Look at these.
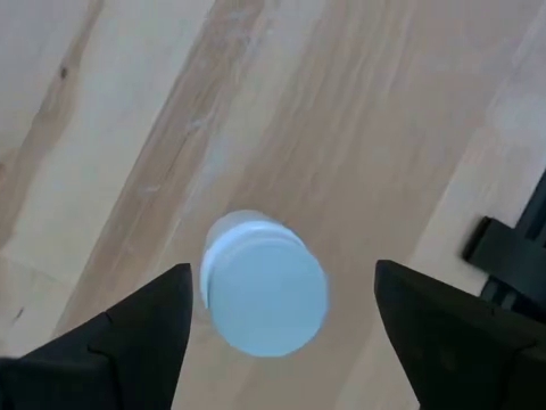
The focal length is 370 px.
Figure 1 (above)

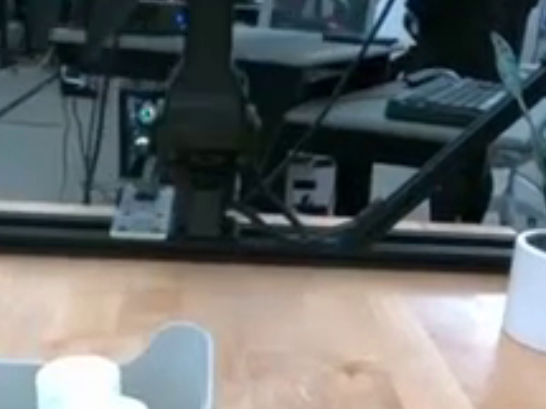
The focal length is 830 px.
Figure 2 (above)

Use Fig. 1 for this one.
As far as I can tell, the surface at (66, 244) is 164 millimeters from the camera.
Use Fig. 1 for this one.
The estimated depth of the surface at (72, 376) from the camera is 46 millimeters.
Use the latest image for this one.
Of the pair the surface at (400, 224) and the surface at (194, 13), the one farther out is the surface at (400, 224).
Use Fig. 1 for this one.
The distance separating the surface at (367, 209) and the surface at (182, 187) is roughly 94 millimeters.
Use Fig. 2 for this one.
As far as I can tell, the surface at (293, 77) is 1281 millimeters from the camera.
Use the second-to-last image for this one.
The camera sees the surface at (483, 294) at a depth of 210 millimeters.
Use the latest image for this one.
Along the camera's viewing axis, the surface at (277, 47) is 1437 millimeters out.
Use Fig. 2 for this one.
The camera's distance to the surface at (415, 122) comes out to 1213 millimeters.
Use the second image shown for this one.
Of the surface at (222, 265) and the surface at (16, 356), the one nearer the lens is the surface at (16, 356).
